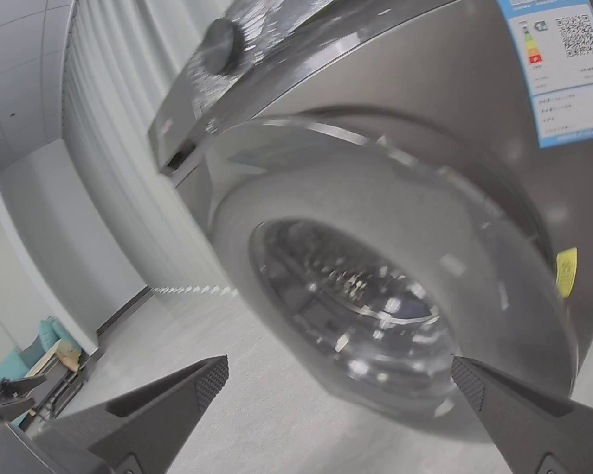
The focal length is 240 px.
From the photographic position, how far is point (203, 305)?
1992 mm

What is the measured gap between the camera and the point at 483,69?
113mm

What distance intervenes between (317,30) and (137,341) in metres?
2.760

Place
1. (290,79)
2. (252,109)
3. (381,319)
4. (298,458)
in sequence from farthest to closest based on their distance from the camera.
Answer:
(298,458), (381,319), (252,109), (290,79)

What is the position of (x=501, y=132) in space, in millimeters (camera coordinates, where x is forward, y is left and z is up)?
(129, -148, 79)

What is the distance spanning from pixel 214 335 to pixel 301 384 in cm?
84.7

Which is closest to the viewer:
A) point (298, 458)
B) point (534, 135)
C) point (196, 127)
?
point (534, 135)

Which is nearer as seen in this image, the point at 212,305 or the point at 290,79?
the point at 290,79

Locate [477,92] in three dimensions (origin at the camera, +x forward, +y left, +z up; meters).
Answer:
(0.125, -0.125, 0.105)

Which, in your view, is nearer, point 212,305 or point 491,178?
point 491,178

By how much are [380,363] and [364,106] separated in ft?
1.376

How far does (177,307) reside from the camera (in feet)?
7.595

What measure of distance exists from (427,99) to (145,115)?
1644 mm

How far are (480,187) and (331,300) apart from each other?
0.365 metres

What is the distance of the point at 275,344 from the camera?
1067mm

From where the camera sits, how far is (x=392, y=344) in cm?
38.5

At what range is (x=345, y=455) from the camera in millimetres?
481

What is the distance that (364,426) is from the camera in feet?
1.737

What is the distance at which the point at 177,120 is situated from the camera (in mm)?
326

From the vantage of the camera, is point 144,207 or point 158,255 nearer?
point 144,207

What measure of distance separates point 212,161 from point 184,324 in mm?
1900

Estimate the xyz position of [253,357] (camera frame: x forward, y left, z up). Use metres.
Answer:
(1.064, 0.216, -0.563)

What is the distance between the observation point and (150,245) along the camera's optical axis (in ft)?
8.053
